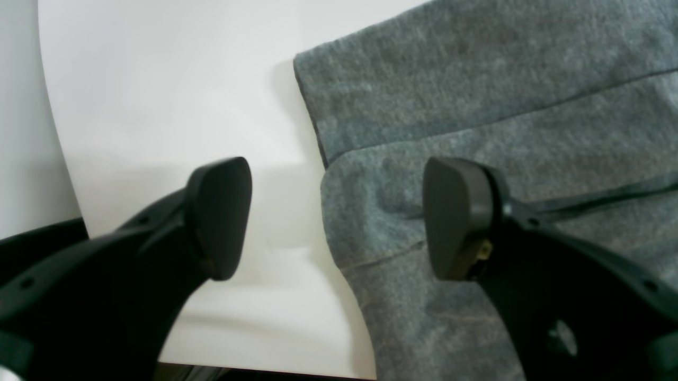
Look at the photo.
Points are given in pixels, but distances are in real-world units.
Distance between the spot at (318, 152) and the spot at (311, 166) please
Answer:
11 mm
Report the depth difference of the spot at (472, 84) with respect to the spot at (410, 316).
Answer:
-22 mm
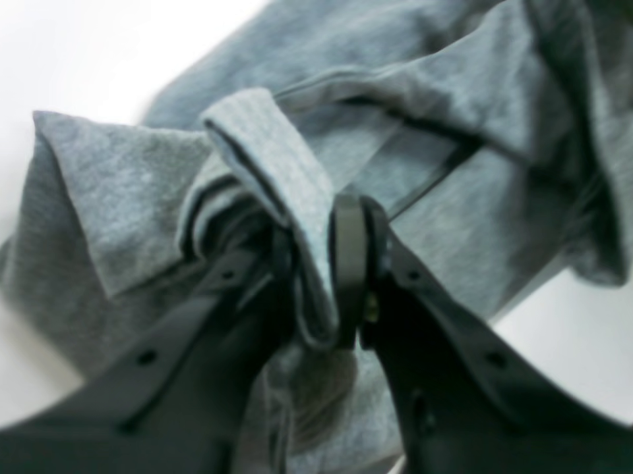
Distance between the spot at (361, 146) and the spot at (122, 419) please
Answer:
140 mm
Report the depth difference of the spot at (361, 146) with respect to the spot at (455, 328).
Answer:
97 mm
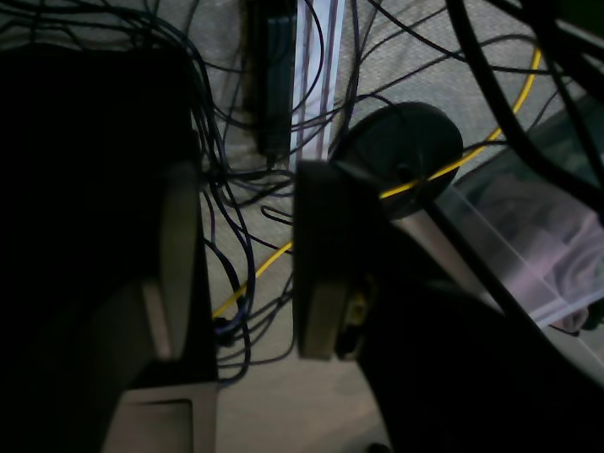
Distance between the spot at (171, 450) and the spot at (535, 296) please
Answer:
618 mm
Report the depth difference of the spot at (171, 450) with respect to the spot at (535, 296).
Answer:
-450 mm
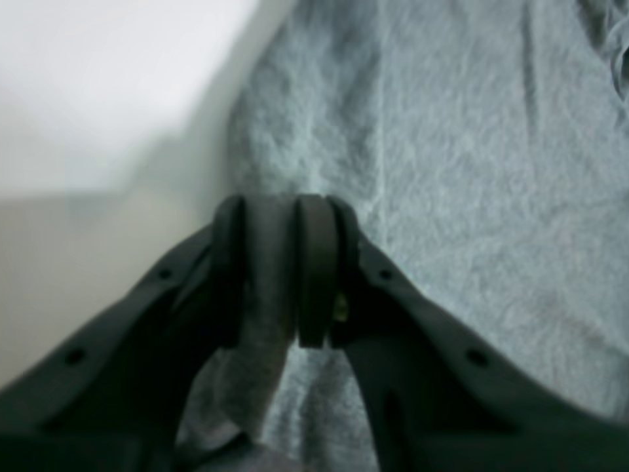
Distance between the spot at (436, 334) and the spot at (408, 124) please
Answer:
112 mm
